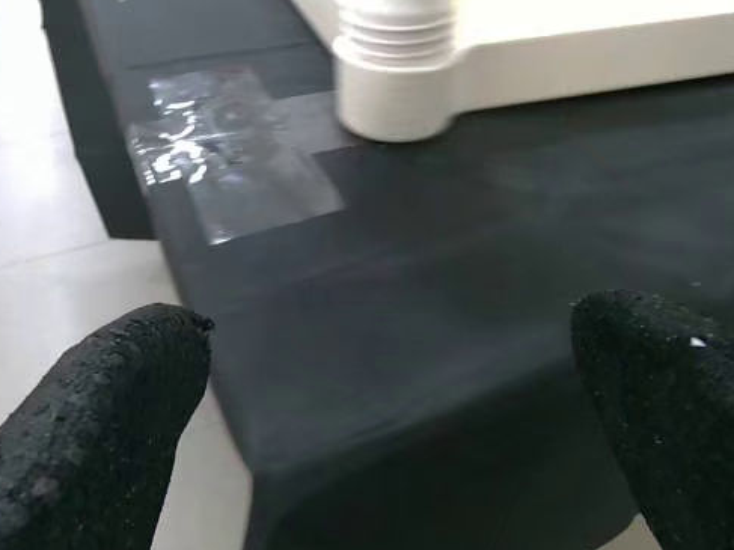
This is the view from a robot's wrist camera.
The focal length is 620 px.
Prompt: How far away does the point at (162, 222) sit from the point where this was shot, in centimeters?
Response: About 21.6 cm.

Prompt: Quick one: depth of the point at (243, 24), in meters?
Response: 0.355 m or so.

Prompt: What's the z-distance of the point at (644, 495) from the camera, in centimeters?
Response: Roughly 8.3 cm.

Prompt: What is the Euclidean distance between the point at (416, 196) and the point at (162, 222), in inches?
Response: Around 3.7 in.

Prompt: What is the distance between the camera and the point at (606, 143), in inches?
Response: Roughly 10.4 in from the viewpoint.

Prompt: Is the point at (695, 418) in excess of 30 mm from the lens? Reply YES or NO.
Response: YES.

